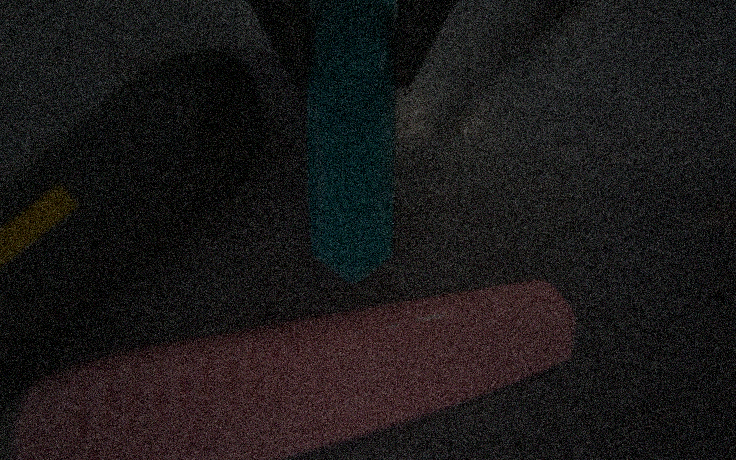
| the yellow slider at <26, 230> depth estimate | 0.06 m |
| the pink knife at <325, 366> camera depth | 0.07 m |
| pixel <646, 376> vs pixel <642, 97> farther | Pixel <642, 97> |
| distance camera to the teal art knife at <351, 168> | 0.08 m |
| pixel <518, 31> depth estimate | 0.12 m |
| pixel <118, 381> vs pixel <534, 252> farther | Pixel <534, 252> |
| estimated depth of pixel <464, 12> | 0.12 m |
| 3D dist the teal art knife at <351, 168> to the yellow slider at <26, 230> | 0.08 m |
